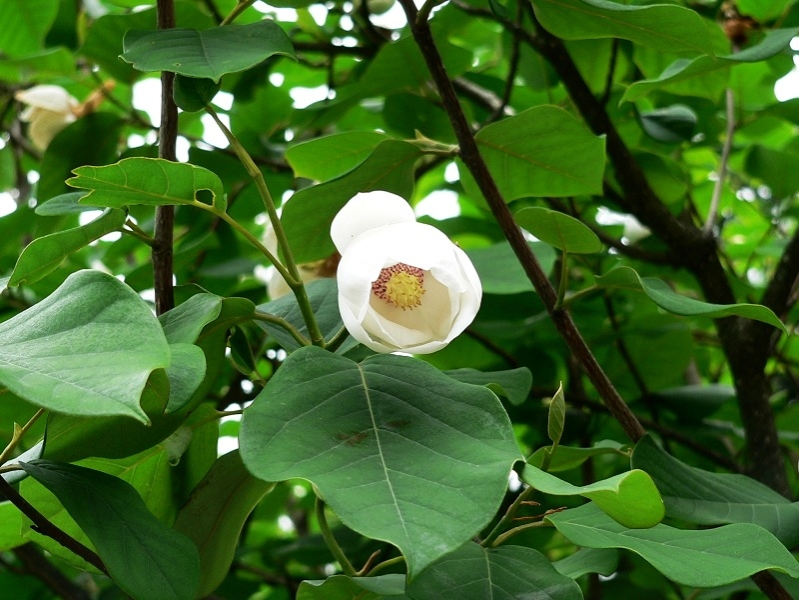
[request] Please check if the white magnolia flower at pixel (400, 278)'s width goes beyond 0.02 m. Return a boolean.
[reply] True
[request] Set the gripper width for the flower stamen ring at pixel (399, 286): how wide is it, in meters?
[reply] 0.022 m.
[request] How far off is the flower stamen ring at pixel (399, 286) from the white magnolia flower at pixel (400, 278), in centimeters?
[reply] 0.8 cm.
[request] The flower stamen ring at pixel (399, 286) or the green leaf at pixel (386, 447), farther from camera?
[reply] The flower stamen ring.
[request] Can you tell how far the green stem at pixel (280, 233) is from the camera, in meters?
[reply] 0.576 m.
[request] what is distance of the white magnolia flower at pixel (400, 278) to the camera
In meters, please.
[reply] 0.602 m.
